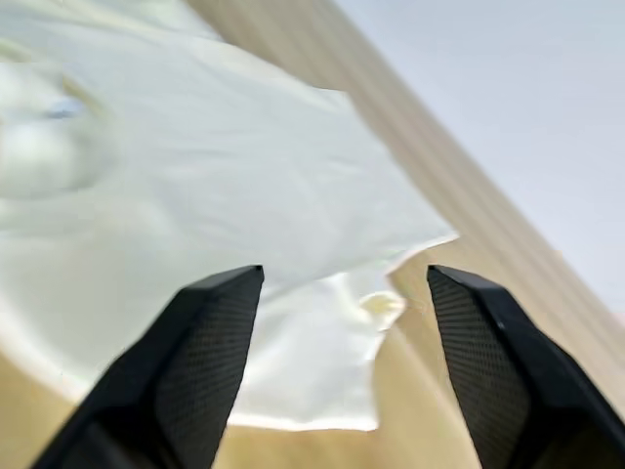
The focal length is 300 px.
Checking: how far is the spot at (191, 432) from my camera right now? 6.1cm
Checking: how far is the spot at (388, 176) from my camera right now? 41.1cm
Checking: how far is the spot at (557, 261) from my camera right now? 54.3cm
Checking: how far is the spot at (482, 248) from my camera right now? 44.3cm
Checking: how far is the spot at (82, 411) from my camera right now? 4.6cm
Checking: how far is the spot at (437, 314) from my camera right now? 9.5cm
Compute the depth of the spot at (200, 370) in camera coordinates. 6.3cm
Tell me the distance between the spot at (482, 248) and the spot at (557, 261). 21.7cm
